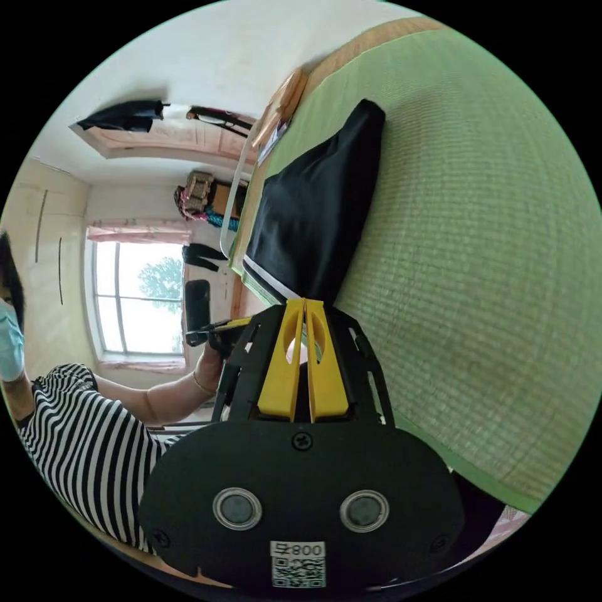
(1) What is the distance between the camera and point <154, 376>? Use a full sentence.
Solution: The camera's distance to point <154, 376> comes out to 2.55 m.
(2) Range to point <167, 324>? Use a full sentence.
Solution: The photo places point <167, 324> at a depth of 2.81 m.
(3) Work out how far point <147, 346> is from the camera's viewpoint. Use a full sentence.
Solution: From where the picture was taken, point <147, 346> is about 2.72 m away.
